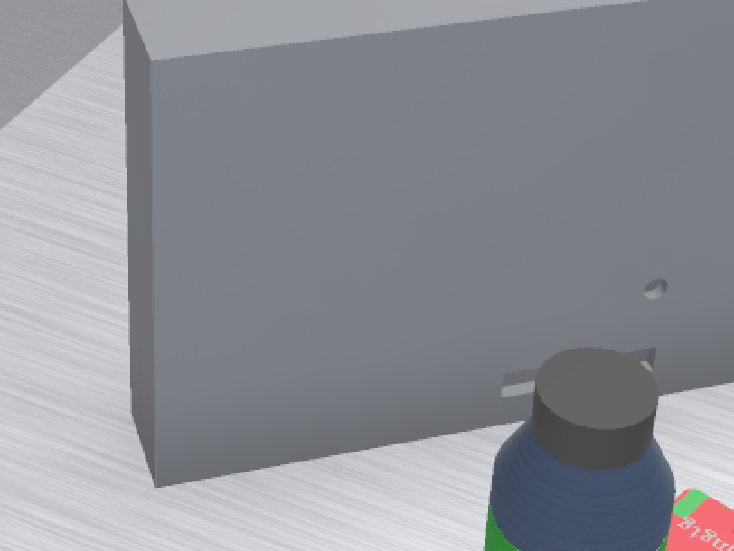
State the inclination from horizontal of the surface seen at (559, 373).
0 deg
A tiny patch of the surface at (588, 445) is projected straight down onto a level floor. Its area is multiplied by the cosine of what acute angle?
90 deg
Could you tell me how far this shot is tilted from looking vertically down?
52 deg
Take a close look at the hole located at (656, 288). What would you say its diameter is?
0.8 centimetres
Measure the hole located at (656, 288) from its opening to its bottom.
0.4 centimetres
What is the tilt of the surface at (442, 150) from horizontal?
90 deg
